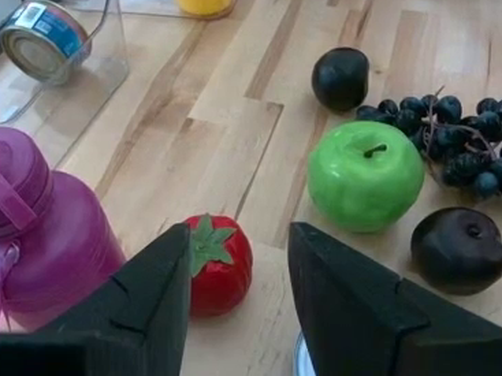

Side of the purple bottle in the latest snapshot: left.
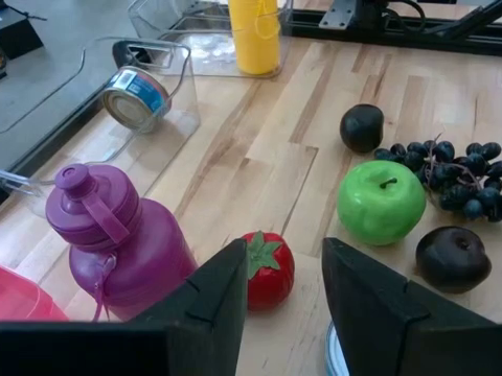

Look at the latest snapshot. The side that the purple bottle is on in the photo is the left.
